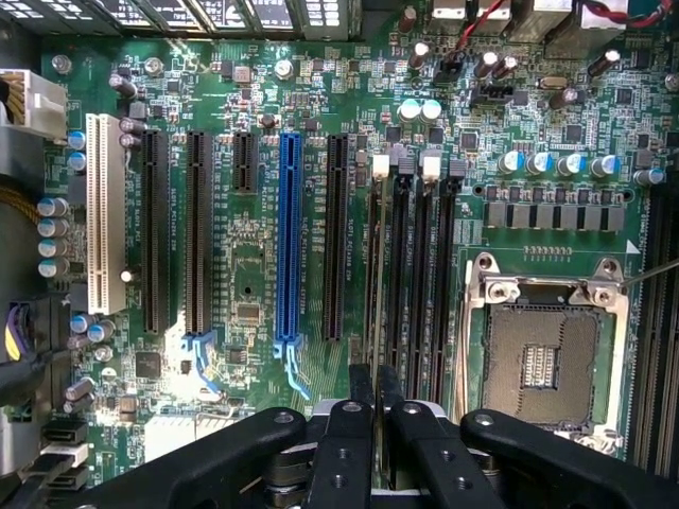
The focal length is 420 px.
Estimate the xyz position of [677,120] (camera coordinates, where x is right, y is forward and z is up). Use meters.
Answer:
(0.149, 0.181, 0.061)

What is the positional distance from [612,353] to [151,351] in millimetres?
213

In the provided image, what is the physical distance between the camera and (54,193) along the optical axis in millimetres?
188

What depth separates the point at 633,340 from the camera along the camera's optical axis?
0.619 feet

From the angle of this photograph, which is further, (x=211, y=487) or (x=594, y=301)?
(x=594, y=301)

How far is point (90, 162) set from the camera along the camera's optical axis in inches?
6.80

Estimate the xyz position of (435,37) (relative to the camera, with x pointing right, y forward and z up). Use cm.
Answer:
(4.2, 18.0, 9.6)

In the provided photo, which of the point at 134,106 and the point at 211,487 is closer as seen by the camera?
the point at 211,487

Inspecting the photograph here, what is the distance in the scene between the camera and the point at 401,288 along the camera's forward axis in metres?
0.186

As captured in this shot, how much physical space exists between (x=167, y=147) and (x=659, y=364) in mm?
243

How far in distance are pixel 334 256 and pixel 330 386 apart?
6.1 centimetres

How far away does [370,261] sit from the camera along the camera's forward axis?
187 millimetres

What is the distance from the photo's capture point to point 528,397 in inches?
7.49

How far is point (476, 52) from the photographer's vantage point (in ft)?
0.590

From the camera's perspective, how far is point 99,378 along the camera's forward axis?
19.5 cm

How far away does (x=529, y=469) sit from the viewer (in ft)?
0.295

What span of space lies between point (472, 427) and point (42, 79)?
204 millimetres

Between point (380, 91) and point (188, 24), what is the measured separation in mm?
88

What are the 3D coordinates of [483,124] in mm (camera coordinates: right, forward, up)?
(64, 183, 59)

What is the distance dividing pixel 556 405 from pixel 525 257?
70mm
